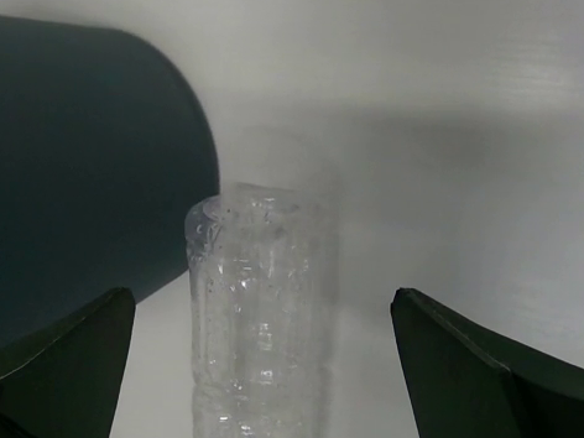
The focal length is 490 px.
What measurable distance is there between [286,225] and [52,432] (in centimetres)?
15.5

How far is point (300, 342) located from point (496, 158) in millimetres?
131

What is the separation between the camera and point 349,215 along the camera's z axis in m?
0.227

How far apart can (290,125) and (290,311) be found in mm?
92

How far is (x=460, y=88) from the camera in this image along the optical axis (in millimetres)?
189

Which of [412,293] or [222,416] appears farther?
[222,416]

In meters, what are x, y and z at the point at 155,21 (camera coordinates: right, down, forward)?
(-0.072, -0.104, 0.254)

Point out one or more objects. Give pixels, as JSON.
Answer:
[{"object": "unlabelled clear bottle", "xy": [256, 358]}]

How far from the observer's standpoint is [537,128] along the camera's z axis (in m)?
0.180

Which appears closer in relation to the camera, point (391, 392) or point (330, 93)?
point (330, 93)

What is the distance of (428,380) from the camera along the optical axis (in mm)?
118

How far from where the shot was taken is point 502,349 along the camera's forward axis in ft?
0.308

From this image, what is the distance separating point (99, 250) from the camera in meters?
0.193

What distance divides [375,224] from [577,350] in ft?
0.308

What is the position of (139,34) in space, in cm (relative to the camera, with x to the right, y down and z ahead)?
(-8.3, -10.0, 26.2)

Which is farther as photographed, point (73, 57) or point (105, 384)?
point (73, 57)

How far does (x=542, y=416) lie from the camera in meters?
0.070

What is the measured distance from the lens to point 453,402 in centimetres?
10.3
